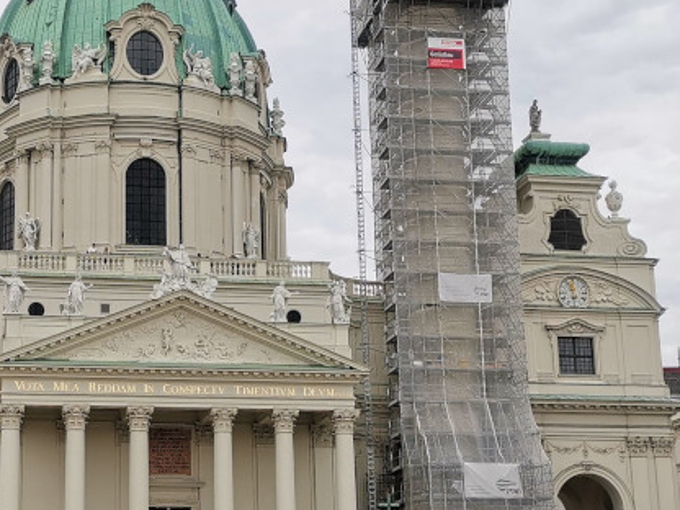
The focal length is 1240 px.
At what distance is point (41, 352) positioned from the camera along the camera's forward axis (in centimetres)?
3926

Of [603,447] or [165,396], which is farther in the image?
[603,447]

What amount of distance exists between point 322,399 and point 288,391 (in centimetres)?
118

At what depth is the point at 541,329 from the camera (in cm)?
5006

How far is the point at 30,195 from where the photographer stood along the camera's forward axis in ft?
164

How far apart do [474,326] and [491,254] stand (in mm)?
2769

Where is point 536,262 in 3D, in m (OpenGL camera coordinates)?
(7.70, -0.35, -50.66)

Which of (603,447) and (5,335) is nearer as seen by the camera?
(5,335)

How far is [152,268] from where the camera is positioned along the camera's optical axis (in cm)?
4518

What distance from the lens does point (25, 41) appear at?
5349 centimetres

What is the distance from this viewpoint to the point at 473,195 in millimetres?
47958

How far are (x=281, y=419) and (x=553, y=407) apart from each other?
12913mm

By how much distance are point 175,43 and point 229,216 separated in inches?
303

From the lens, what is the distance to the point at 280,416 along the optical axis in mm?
40906

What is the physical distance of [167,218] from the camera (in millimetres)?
49804

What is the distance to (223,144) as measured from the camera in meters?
51.9

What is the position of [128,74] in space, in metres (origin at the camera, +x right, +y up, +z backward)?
(-8.70, 7.40, -51.17)

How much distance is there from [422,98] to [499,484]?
1485 cm

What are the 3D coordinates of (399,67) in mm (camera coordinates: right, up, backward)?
(2152, 6985, -48250)

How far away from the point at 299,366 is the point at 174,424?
539 centimetres
